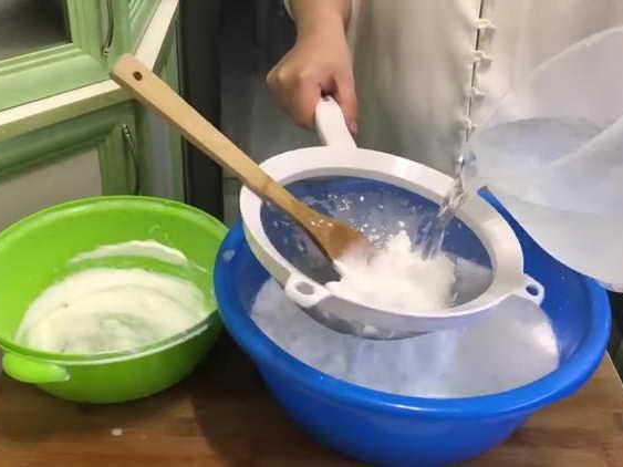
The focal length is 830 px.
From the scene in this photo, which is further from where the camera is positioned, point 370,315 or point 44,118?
point 44,118

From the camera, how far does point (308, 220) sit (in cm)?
57

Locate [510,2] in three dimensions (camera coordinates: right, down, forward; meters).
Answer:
(0.18, -0.20, 0.74)

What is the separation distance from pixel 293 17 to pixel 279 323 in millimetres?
341

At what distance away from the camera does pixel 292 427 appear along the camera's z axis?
23.5 inches

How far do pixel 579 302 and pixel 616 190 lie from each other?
0.12 metres

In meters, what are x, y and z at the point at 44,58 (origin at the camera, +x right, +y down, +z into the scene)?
(-0.24, -0.16, 0.74)

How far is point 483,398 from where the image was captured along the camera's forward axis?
0.48 meters

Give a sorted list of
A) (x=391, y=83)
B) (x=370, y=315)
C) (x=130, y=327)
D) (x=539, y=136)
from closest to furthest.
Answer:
(x=370, y=315)
(x=539, y=136)
(x=130, y=327)
(x=391, y=83)

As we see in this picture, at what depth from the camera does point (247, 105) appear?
1.24 m

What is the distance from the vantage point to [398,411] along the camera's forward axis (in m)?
0.48

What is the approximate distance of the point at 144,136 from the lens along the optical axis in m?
0.86

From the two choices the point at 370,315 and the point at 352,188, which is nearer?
the point at 370,315

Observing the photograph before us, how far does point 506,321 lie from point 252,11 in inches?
28.4

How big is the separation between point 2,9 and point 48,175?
0.16 m

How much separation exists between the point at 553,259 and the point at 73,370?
35 cm

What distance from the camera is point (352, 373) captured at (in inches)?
22.1

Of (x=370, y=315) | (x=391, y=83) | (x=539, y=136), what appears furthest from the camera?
(x=391, y=83)

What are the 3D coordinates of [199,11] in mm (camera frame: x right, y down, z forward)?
(-146, -289, 1081)

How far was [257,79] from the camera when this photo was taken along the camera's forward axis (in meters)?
1.22

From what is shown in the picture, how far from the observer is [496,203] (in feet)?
2.07

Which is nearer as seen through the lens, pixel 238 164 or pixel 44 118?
pixel 238 164

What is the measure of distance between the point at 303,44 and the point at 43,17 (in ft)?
0.83
